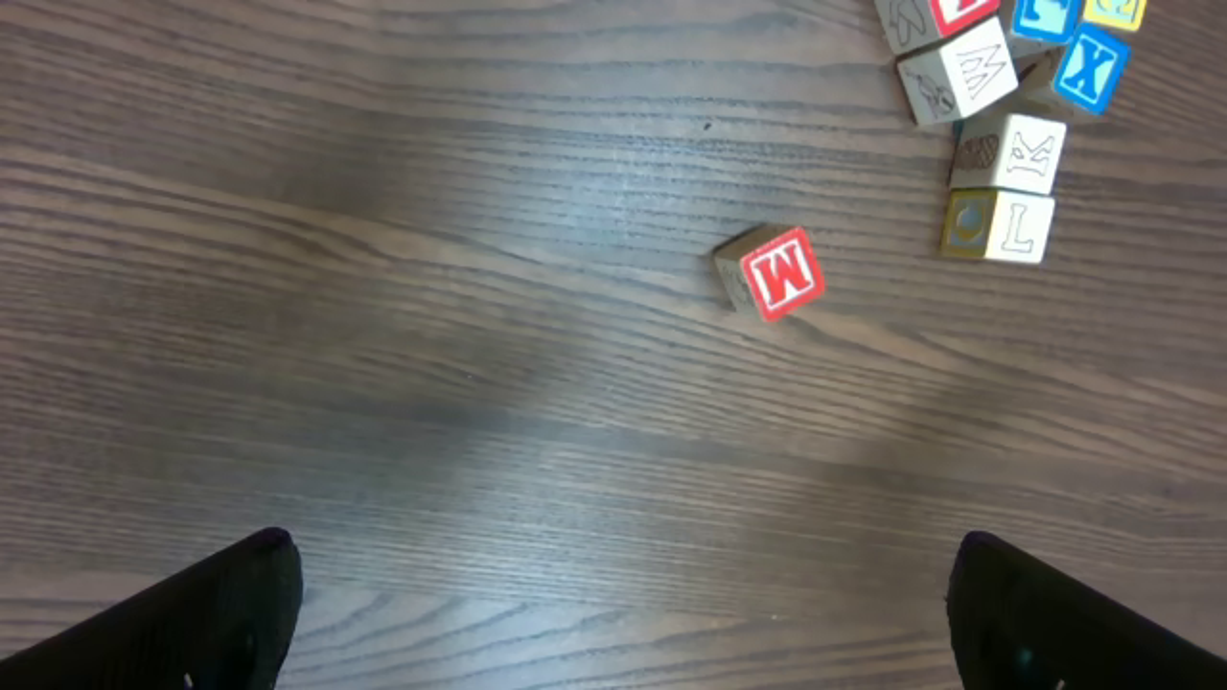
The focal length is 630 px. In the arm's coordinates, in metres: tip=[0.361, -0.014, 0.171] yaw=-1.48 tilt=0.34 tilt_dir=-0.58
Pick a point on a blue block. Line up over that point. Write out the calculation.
Blue block: at (1097, 54)
Spot straight below the gripper: (524, 346)
Error right in the image ≈ 0.239 m
Error up in the image ≈ 0.123 m
Image right, in the arm's axes = (cos(yaw), sin(yaw)) = (cos(-1.48), sin(-1.48)) = (0.091, -0.996)
Image up, in the arm's axes = (-sin(yaw), cos(yaw)) = (0.996, 0.091)
Move = error right × image right + error up × image up = 0.239 × (0.091, -0.996) + 0.123 × (0.996, 0.091) = (0.144, -0.227) m
Target = tip + move = (0.361, -0.014) + (0.144, -0.227) = (0.505, -0.241) m
Distance to move = √(0.144² + (-0.227)²) = 0.269 m
Lined up before the move (within 0.02 m)? 0.269 ≥ 0.02, so no
